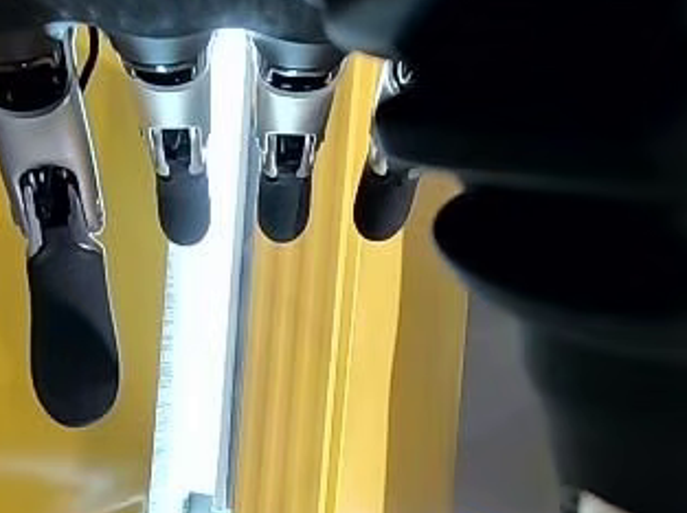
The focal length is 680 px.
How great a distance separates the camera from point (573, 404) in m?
0.07

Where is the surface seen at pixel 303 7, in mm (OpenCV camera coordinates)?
(-5, -29, 88)

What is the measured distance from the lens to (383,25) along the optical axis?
6.9 cm

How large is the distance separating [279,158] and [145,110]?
0.04 m

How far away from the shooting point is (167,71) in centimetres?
13.3

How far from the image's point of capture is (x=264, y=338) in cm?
27.2

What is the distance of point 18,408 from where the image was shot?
48.5cm

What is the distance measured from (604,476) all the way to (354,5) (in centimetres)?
4.9

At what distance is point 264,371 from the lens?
270 millimetres

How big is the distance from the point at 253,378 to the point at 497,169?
0.721ft

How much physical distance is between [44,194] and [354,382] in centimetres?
18.5

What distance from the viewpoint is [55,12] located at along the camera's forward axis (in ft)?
0.29

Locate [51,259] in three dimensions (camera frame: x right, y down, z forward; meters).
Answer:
(-0.050, 0.000, 0.114)

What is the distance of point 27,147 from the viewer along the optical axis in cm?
10.8

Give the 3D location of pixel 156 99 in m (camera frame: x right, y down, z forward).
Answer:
(-0.038, -0.031, 0.141)

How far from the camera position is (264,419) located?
0.880 feet

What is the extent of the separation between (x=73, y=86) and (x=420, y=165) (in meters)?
0.06
